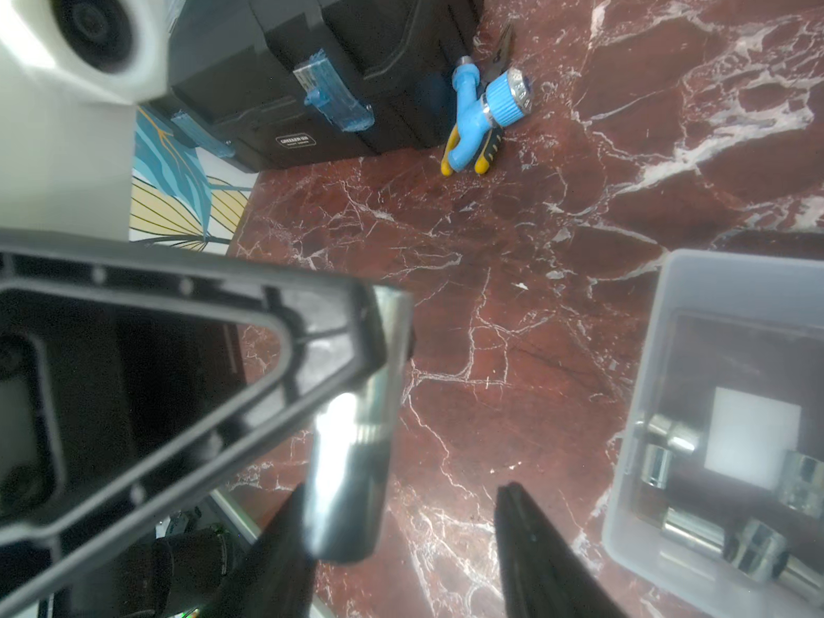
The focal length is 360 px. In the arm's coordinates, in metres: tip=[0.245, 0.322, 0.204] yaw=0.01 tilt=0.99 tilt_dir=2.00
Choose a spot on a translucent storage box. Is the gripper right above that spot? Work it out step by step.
Translucent storage box: pixel (762, 514)
Spot straight below the gripper: (550, 478)
Error right in the picture ≈ 0.107 m
Error up in the picture ≈ -0.013 m
Picture right, in the arm's axes = (cos(yaw), sin(yaw)) = (cos(0.01), sin(0.01)) = (1.000, 0.010)
Picture up, in the arm's axes = (-sin(yaw), cos(yaw)) = (-0.010, 1.000)
Move = error right × picture right + error up × picture up = 0.107 × (1.000, 0.010) + (-0.013) × (-0.010, 1.000) = (0.107, -0.012) m
Target = tip + move = (0.245, 0.322) + (0.107, -0.012) = (0.352, 0.310) m
Length of the move = √(0.107² + (-0.012)²) = 0.108 m
Lined up (within 0.02 m)? 0.108 ≥ 0.02, so no
